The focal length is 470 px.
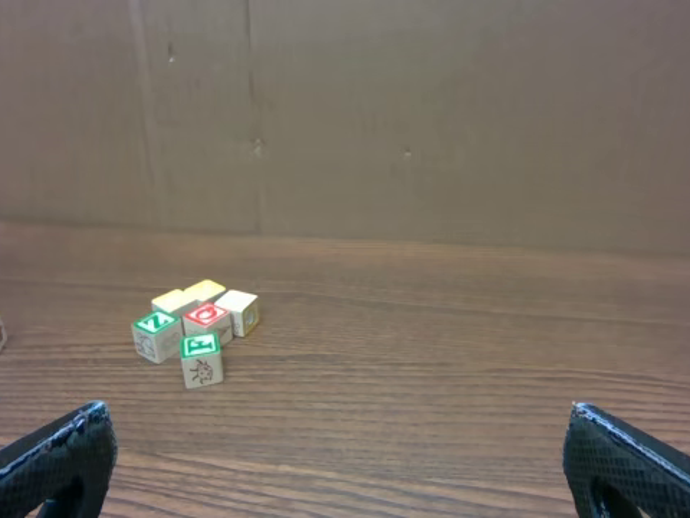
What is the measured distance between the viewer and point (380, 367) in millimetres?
397

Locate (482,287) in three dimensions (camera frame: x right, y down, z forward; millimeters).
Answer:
(155, 31, 528)

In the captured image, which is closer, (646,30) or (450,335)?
(450,335)

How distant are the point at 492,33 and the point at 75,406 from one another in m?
0.54

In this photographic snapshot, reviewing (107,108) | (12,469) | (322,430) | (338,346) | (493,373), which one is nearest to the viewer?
(12,469)

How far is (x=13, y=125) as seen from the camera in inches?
24.17

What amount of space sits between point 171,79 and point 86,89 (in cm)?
11.6

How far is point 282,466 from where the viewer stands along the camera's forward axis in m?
0.31

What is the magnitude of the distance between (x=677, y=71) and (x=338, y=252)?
434 mm

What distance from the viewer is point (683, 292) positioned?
524 millimetres

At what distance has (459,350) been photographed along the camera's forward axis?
422mm

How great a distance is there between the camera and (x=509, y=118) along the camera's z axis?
0.55 meters

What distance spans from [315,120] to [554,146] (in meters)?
0.29

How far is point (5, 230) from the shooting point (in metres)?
0.65

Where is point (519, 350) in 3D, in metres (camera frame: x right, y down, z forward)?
(0.158, 0.083, 0.424)

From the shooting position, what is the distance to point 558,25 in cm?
50.6

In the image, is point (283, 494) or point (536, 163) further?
point (536, 163)

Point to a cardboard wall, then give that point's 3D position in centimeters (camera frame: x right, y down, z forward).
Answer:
(457, 117), at (13.5, -17.0, 55.9)
